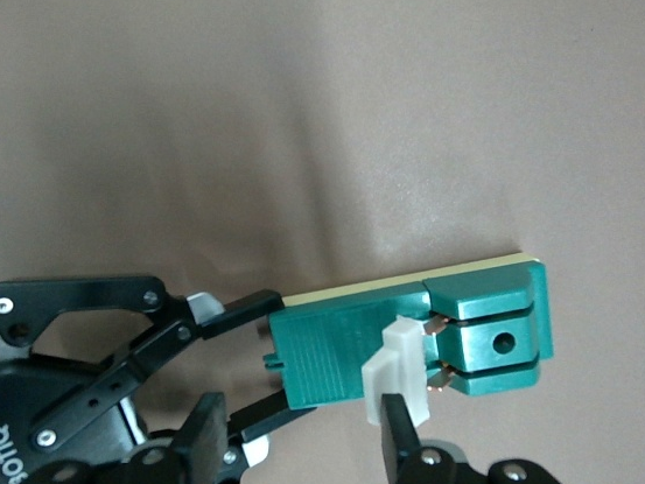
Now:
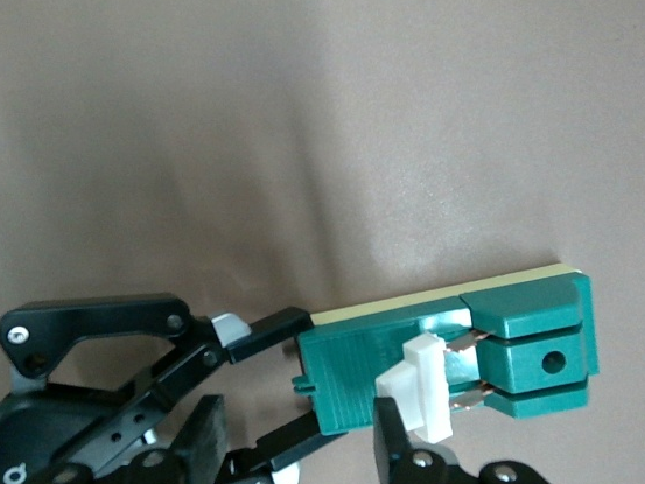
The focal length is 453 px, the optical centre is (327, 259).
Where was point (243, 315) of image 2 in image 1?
[217, 295]
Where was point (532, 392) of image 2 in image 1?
[484, 371]
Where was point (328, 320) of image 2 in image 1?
[298, 301]
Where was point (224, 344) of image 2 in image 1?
[198, 321]
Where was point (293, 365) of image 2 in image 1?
[266, 344]
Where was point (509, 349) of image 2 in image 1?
[462, 330]
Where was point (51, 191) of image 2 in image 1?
[39, 176]
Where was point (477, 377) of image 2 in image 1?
[437, 357]
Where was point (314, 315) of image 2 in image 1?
[285, 297]
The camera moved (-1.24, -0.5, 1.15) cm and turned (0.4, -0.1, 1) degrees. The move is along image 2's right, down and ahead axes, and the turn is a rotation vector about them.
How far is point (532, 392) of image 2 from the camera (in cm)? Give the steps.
Match in image 1: (484, 371)
Lens distortion: small
Without the rotation = (484, 371) rotated by (-0.4, 0.1, -1) degrees = (487, 372)
Disparity in x = 487 - 532 = -45 px
Pixels from centre = 487 - 327 = 160 px
Depth = (focal length · move right - pixels from centre · move ahead) / disparity = (453 · (-1.24) - 160 · 1.15) / (-45) = (-561.72 - 184) / (-45) = -745.72 / (-45) = 16.6 cm
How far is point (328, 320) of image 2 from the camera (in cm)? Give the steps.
Match in image 1: (298, 301)
Lens distortion: small
Without the rotation = (298, 301) rotated by (-0.4, 0.1, -1) degrees = (300, 305)
Disparity in x = 300 - 328 = -28 px
Pixels from centre = 300 - 327 = -27 px
Depth = (focal length · move right - pixels from centre · move ahead) / disparity = (453 · (-1.24) - (-27) · 1.15) / (-28) = (-561.72 - (-31.05)) / (-28) = -530.67 / (-28) = 19.0 cm
